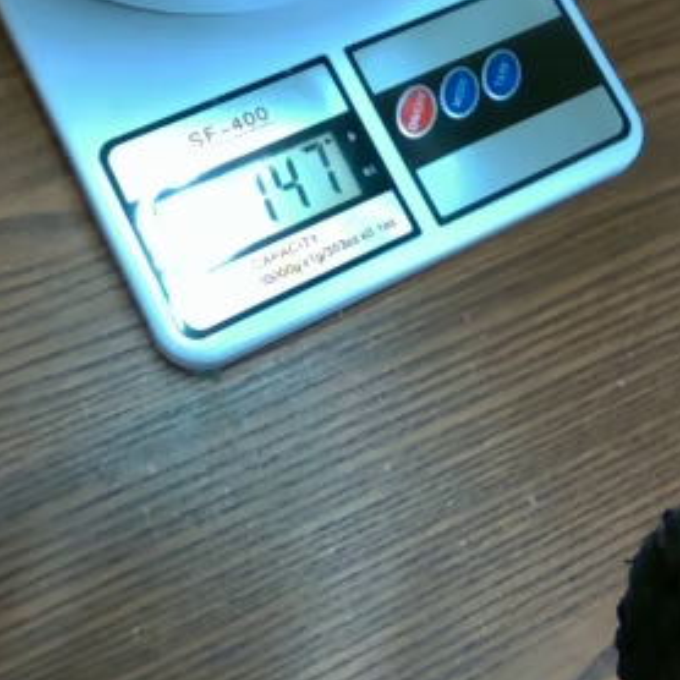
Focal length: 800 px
[request] To tow the display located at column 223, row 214 toward the nearer side edge of the picture, do you pull it left?
[reply] yes
[request] After the wrist spins the camera 360 degrees about its viewing axis, where does the display appear, left or right?
[reply] left
